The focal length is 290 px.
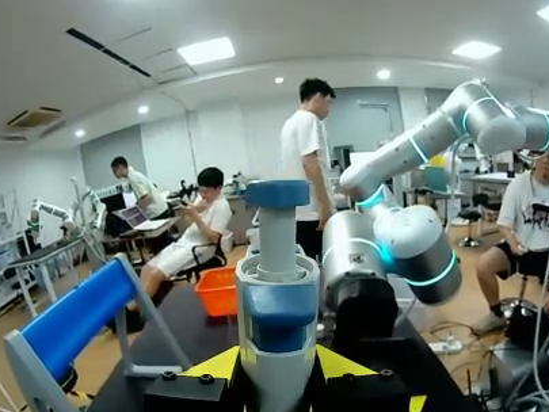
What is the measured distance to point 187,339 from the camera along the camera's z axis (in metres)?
0.633

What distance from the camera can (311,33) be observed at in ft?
9.792

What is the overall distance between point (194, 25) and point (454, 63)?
4087 mm

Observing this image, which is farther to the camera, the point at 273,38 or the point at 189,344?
the point at 273,38

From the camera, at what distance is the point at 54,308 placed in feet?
0.861

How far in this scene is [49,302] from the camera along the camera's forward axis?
277.6 centimetres

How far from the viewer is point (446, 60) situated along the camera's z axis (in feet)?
12.244

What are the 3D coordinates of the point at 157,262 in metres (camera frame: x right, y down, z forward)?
(-0.977, 0.452, 2.238)

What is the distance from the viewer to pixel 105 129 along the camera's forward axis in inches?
194.29

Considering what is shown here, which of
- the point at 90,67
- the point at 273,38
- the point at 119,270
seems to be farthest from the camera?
the point at 273,38

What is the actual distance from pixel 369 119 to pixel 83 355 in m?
5.934

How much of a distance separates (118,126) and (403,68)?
17.722 feet

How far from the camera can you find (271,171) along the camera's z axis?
219.26 inches

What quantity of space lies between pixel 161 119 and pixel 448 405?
20.194 ft

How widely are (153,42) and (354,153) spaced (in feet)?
13.661

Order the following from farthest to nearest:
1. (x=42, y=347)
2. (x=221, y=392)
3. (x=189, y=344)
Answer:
1. (x=189, y=344)
2. (x=42, y=347)
3. (x=221, y=392)

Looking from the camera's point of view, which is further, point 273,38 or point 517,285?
point 273,38

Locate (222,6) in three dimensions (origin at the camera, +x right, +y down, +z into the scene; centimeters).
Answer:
(-45.2, -181.5, 210.0)

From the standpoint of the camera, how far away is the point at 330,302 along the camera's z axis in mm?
368

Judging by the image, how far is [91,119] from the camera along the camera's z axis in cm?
400.3

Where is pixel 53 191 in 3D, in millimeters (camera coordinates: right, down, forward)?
(-4440, -446, 4566)

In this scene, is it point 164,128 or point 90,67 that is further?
point 164,128

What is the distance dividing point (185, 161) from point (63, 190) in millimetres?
2769
